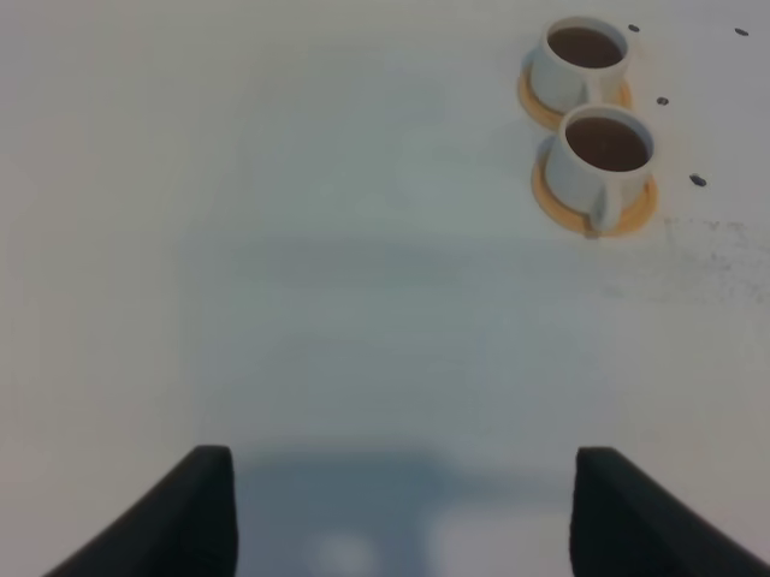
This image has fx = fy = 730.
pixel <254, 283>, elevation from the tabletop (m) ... 0.000
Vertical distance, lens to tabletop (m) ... 0.328
